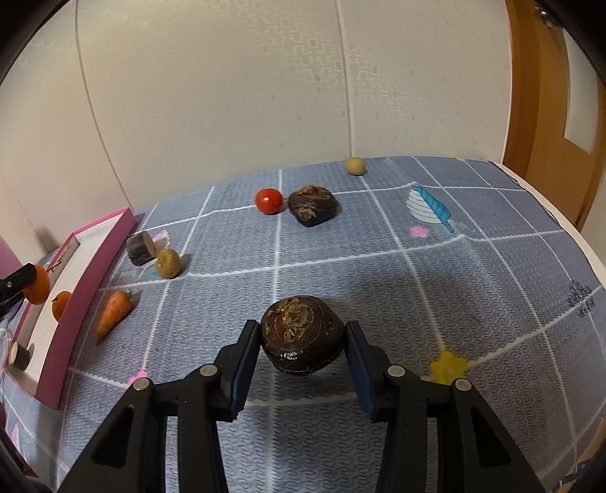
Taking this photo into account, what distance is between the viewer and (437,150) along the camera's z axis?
318 mm

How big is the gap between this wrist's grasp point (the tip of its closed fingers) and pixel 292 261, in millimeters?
70

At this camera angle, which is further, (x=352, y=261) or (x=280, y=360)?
(x=352, y=261)

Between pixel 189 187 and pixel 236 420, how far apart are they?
13.25 inches

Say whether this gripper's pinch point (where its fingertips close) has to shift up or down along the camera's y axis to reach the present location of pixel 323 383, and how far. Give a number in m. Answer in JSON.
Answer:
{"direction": "down", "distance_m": 0.030}

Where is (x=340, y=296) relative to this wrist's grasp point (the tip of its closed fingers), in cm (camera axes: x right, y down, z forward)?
(2.6, -1.4, 2.8)

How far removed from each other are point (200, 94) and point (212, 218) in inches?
7.13

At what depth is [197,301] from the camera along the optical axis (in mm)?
170

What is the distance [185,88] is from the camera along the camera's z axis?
0.220m

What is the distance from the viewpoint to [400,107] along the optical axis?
0.268m

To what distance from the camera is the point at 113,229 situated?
23.7 cm

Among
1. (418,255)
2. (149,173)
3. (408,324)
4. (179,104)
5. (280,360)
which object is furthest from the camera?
(149,173)

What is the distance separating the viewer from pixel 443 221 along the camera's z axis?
0.630 ft

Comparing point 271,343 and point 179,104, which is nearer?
point 271,343

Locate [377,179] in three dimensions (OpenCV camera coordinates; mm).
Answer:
(96, -107, 270)

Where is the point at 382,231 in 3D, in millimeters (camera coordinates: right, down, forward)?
(73, -29, 199)

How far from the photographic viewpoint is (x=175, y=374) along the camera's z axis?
127mm

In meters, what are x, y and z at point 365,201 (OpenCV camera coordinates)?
(0.068, -0.066, 0.235)

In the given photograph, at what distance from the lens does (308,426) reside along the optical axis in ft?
0.330

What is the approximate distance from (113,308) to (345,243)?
0.215 meters

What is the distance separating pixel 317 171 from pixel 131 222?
0.286 m

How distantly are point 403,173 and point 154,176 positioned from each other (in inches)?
14.74

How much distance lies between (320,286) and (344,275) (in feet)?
0.067

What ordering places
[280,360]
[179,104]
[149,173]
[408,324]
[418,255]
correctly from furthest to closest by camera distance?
[149,173]
[179,104]
[418,255]
[408,324]
[280,360]

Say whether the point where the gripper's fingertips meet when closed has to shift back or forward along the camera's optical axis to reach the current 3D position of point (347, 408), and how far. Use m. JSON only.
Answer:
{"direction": "back", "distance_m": 0.024}

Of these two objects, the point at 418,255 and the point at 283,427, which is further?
the point at 418,255

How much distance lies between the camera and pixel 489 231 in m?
0.181
